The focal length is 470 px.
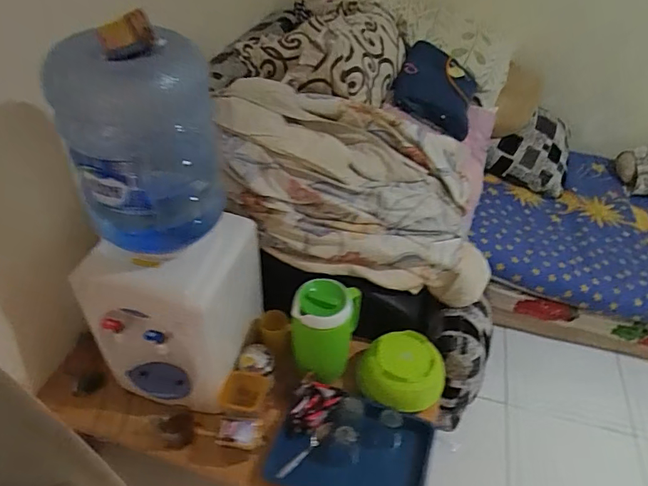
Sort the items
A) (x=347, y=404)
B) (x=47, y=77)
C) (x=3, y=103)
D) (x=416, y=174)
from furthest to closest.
1. (x=416, y=174)
2. (x=347, y=404)
3. (x=3, y=103)
4. (x=47, y=77)

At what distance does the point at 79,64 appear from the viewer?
73.5cm

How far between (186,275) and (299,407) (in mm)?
398

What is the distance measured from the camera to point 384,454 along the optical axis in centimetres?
108.7

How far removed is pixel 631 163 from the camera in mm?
1966

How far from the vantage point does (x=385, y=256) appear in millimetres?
1161

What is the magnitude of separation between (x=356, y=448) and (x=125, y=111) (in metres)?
0.87

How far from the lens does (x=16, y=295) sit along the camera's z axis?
3.740 feet

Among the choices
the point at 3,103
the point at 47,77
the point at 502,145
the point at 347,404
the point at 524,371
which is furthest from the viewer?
the point at 502,145

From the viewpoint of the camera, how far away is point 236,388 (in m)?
1.12

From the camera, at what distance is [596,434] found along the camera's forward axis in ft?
4.85

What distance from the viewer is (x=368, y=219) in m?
1.16

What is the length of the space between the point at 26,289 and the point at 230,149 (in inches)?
24.09

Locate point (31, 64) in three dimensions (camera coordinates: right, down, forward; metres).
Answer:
(-0.476, -0.290, 0.762)

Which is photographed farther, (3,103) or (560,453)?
(560,453)

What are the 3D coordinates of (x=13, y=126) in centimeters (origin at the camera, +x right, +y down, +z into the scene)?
(-62.4, -23.4, 94.0)

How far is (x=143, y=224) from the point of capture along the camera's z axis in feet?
2.79

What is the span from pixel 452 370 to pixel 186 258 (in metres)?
0.78

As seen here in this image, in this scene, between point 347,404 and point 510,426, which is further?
point 510,426

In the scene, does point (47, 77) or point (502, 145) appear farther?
point (502, 145)

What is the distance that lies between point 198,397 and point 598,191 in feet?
6.03

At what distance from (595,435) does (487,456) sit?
14.36 inches

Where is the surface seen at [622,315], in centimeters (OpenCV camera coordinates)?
(97.8, 23.7, 153.4)
